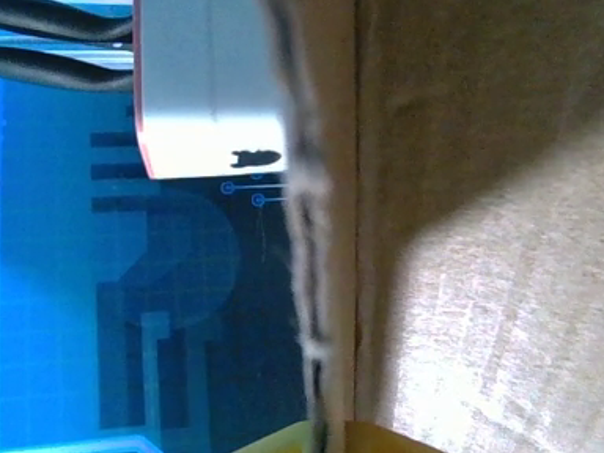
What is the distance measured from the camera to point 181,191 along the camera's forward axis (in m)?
0.802

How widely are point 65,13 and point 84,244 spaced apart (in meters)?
0.384

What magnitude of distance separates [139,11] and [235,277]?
0.419m

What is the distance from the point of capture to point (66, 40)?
456 millimetres

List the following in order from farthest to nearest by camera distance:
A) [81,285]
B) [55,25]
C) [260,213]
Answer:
[260,213] → [81,285] → [55,25]

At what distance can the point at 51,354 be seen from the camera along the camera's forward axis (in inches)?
29.16

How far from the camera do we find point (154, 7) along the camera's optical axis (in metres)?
0.433

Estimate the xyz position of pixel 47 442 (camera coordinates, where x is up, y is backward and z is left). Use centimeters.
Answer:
(-25.0, -72.1, 29.3)

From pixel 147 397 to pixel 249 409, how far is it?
12.4cm

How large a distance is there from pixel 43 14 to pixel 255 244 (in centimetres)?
42.3

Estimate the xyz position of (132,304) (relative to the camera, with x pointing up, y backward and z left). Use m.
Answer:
(-0.096, -0.766, 0.207)

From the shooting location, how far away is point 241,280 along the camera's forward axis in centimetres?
79.0

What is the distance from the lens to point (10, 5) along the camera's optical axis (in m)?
0.425

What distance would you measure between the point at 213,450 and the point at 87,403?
15.9cm

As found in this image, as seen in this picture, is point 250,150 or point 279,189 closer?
point 250,150

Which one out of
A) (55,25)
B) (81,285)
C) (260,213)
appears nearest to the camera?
(55,25)

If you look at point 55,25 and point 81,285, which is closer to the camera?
point 55,25

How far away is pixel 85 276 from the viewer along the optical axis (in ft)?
2.506

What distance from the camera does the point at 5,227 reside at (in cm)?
76.2

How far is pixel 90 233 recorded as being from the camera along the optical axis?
0.775m

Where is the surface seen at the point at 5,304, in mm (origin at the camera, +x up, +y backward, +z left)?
(-93, -745, 352)

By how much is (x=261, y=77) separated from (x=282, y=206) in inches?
15.23

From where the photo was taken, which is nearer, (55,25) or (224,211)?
(55,25)
